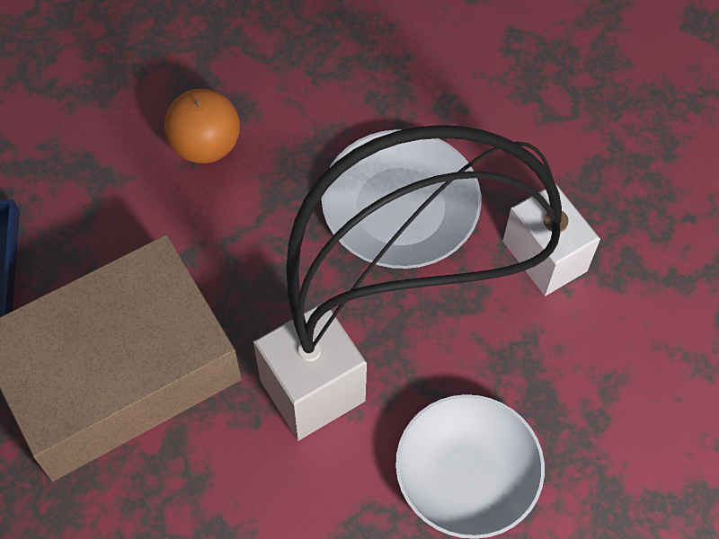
### Would you say the box located at column 111, row 357 is behind the plate located at column 392, row 174, depth-wise, from the camera's view? Yes or no?
no

### Which is farther out, the surface at column 181, row 96 or the surface at column 430, row 523?
The surface at column 181, row 96, by depth.

### Tell me how far into the scene the bowl located at column 470, row 466 sits, measured from the camera. (Unit: m)
Approximately 1.13 m.

### What is the distance between the camera and the surface at column 451, row 217? (Unit: m)
1.24 m or so.

